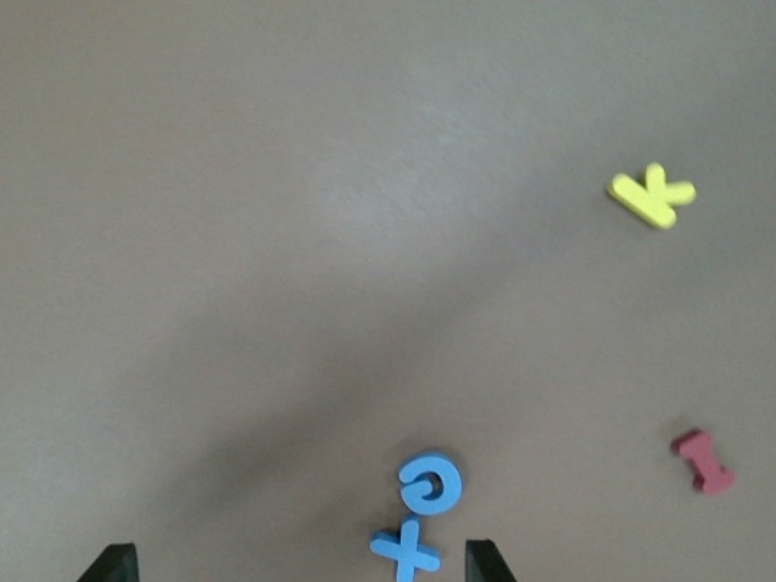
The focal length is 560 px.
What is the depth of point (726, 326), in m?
0.272
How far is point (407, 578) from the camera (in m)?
0.296
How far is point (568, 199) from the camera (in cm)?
26.7
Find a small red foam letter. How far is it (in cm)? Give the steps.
Location: (696, 446)
Edge pixels: (686, 434), (721, 492)
Size in pixels = √((721 - 686)² + (492 - 434)²) = 68 px
Real size ≈ 3.4 cm
Distance = focal length × real size / size in pixels = 560 × 3.4 / 68 = 28.0 cm
